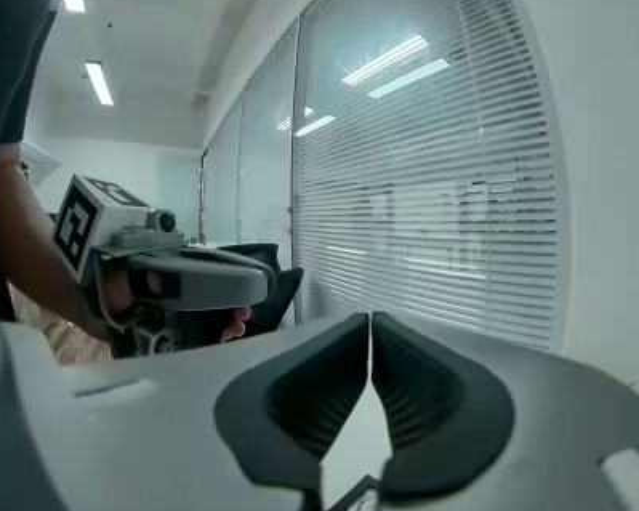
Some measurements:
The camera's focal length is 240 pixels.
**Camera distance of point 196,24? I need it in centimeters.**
approximately 218.1 cm

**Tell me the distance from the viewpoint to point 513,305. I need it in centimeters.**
approximately 45.6 cm

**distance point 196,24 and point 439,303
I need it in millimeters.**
approximately 3988 mm

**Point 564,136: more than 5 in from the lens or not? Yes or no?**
yes

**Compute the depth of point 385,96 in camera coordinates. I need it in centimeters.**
approximately 66.6 cm

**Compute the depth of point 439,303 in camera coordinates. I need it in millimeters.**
approximately 629 mm

